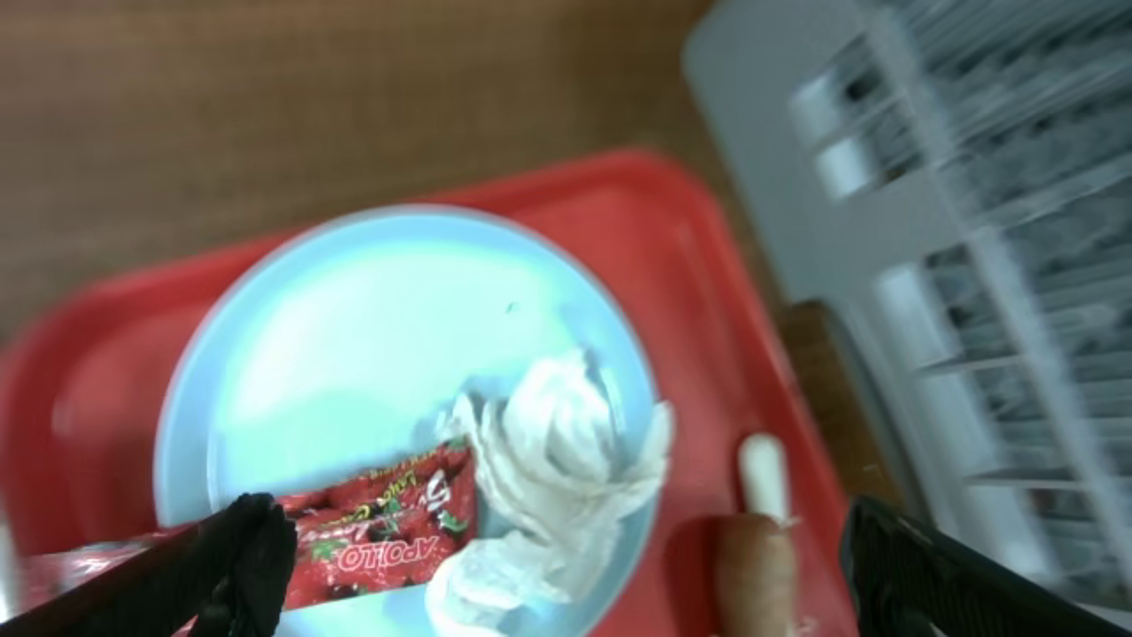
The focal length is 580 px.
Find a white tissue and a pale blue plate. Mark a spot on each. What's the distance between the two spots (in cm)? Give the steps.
White tissue: at (556, 485), depth: about 23.8 cm
Pale blue plate: at (407, 306), depth: about 23.8 cm
Offset in the image plane: about 9.6 cm
Depth offset = 23.8 - 23.8 = 0.0 cm
Straight-line distance = sqrt(offset in the image plane^2 + depth offset^2) = sqrt(9.6^2 + 0.0^2) = 9.6 cm
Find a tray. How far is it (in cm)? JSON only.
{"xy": [619, 206], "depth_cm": 28.3}
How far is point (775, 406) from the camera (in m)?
0.282
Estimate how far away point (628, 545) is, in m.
0.231
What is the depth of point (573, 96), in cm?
29.0
